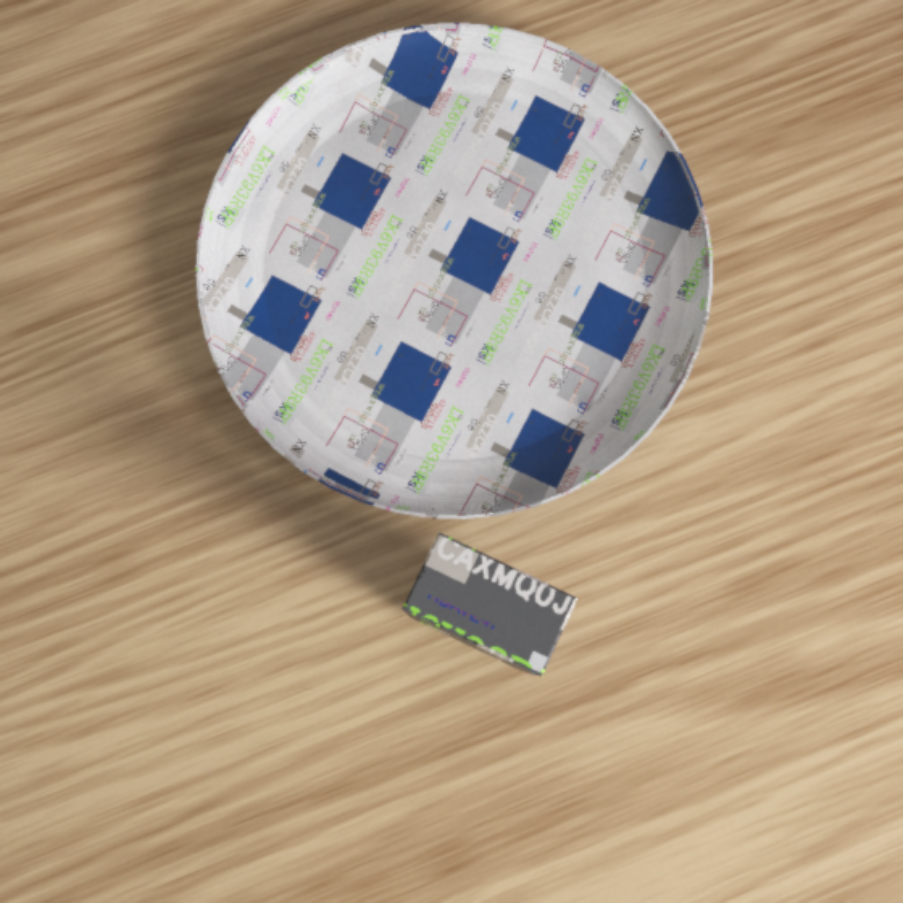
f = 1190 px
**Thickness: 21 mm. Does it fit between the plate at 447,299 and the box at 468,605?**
no

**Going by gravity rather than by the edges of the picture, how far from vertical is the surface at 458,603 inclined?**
90°

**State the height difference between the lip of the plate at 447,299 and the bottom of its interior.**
11 mm

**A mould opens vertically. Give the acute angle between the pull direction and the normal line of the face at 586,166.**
0°

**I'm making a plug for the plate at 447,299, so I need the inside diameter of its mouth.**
179 mm

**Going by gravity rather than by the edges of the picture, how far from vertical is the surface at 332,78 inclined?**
62°

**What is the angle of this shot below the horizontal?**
80°

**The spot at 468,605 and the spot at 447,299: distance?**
133 mm

